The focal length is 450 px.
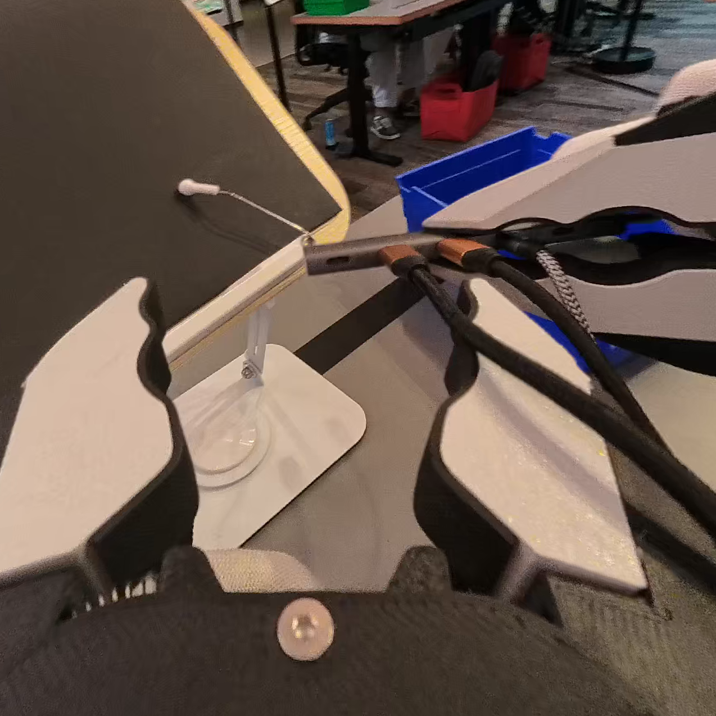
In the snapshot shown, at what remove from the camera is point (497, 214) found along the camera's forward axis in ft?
0.514

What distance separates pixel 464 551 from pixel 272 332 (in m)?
0.453

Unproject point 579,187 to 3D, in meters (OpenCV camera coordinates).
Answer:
(0.068, -0.055, 0.145)

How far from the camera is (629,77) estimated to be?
119.74 inches

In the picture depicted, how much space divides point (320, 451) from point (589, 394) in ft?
1.064

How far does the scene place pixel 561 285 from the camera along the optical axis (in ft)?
0.525

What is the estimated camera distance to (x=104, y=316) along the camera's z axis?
0.099 metres

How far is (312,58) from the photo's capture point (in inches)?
101.97

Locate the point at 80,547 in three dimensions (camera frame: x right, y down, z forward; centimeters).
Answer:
(-3.7, 2.5, 5.9)

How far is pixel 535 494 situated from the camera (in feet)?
0.239

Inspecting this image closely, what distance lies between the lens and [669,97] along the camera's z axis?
16.3 cm

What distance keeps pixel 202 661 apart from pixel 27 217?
0.276 m

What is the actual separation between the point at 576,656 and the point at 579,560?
0.048ft

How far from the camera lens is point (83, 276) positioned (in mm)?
240

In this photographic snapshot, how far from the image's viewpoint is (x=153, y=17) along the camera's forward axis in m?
0.298

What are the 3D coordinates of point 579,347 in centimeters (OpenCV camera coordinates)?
(5.7, -0.4, 12.8)
